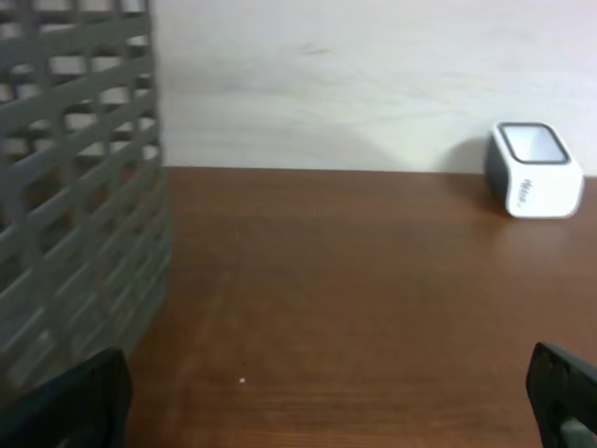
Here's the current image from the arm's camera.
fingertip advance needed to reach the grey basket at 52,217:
10cm
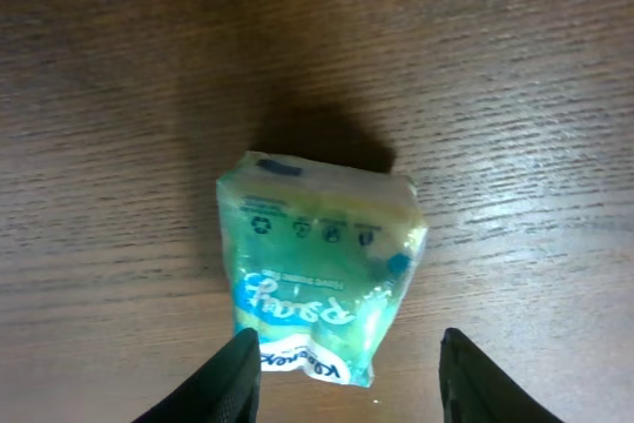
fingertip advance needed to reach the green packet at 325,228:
1cm
